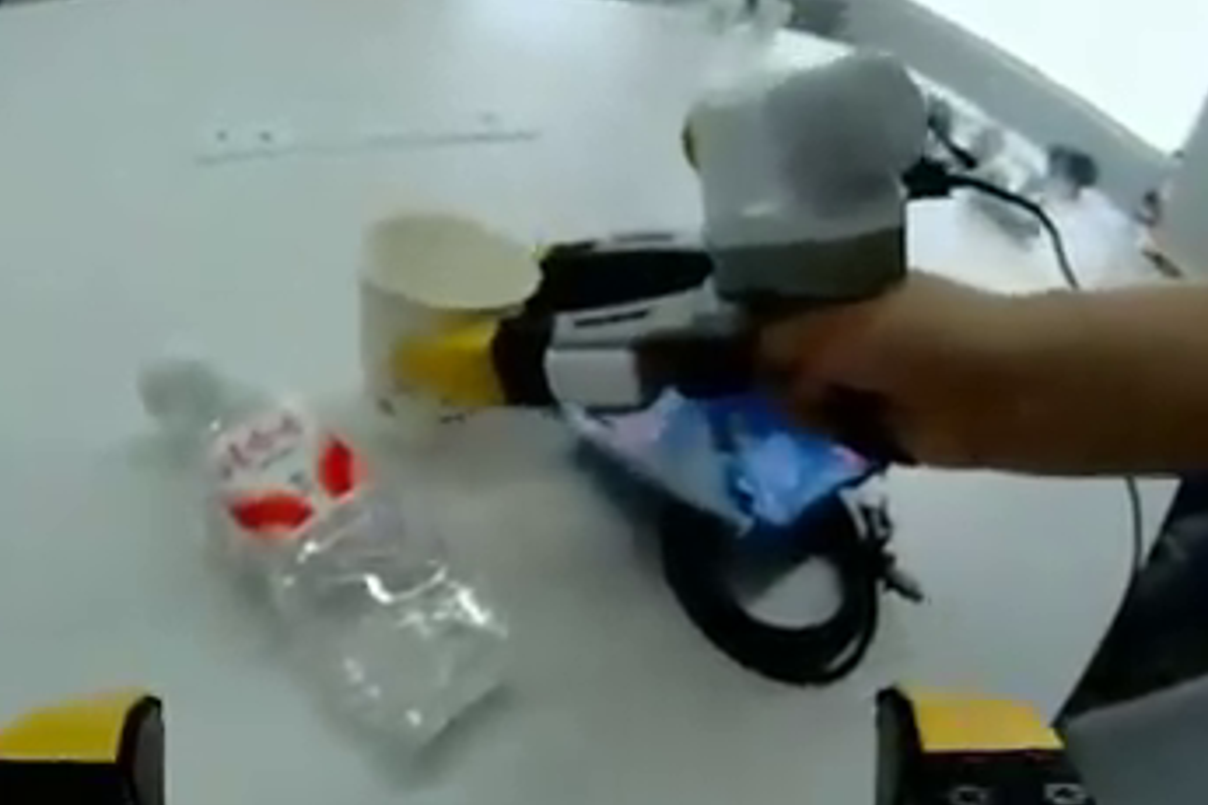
Could you tell me whether the plastic bottle would fit into a gap 4 inches wide?
=> Yep.
